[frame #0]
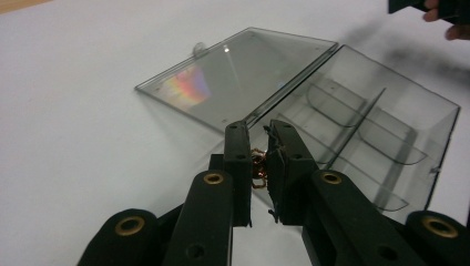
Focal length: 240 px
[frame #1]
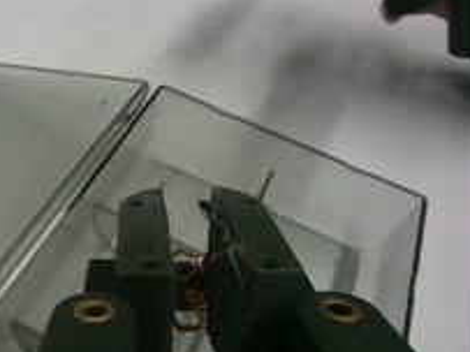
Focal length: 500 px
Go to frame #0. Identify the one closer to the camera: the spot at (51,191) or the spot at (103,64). Of the two, the spot at (51,191) and the spot at (103,64), the one nearest the camera is the spot at (51,191).
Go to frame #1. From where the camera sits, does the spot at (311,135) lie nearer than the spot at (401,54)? Yep.
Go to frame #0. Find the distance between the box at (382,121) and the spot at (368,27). The distance separating the box at (382,121) and the spot at (368,27) is roughly 0.209m.
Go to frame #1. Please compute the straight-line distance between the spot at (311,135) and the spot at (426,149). Taking depth into account, the spot at (311,135) and the spot at (426,149) are 0.072m apart.
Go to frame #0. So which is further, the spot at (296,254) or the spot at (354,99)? Of the spot at (296,254) and the spot at (354,99), the more remote from the camera is the spot at (354,99).
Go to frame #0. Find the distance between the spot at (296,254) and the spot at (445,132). The actual distance between the spot at (296,254) and the spot at (445,132) is close to 0.172m.
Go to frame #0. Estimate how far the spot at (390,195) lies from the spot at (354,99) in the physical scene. The actual distance between the spot at (354,99) and the spot at (390,195) is close to 0.122m.
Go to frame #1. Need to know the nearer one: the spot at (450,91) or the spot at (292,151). Between the spot at (450,91) and the spot at (292,151), the one closer to the camera is the spot at (292,151).
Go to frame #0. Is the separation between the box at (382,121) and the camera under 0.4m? Yep.
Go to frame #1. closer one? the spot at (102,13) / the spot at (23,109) Weighing the spot at (102,13) against the spot at (23,109) for camera distance, the nearer is the spot at (23,109).
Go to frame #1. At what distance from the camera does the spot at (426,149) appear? The spot at (426,149) appears at a camera distance of 0.322m.
